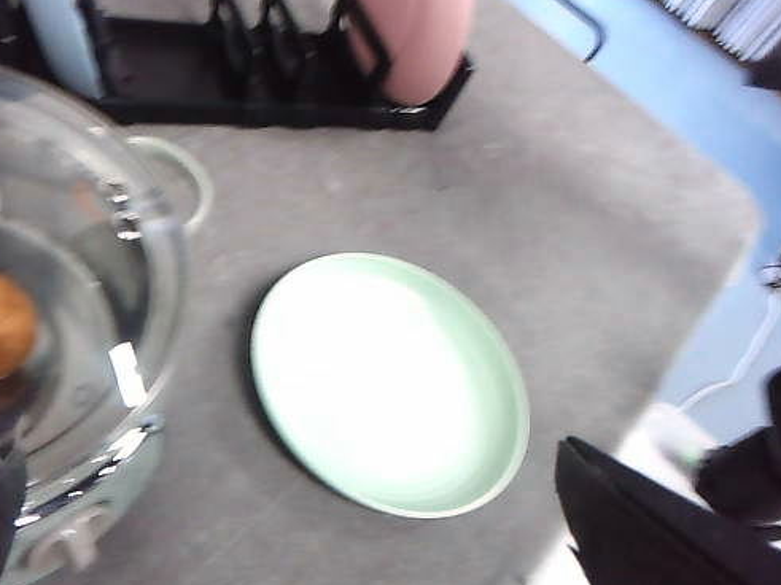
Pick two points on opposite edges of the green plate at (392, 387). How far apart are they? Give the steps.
True size ~ 20.8 cm
Edges: (282, 278), (497, 493)
Apparent size = sqrt((497 - 282)**2 + (493 - 278)**2) = 304 px
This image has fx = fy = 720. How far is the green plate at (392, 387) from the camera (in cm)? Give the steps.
Distance from the camera = focal length * true size / apparent size = 720 * 20.8 / 304 = 49.3 cm
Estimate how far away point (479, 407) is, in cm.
54.2
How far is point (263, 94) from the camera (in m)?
0.651
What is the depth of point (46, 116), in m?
0.386
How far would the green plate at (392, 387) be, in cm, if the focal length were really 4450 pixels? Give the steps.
Distance from the camera = focal length * true size / apparent size = 4450 * 20.8 / 304 = 304.5 cm
